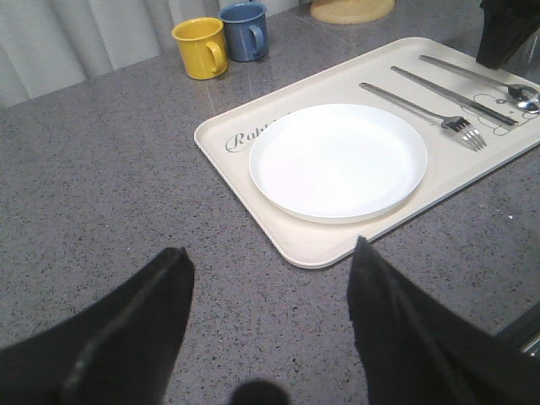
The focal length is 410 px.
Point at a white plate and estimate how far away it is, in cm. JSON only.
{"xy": [332, 164], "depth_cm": 44.4}
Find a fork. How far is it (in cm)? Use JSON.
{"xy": [456, 124], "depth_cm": 45.6}
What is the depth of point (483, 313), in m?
0.31
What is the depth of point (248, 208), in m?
0.40
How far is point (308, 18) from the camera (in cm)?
74.0
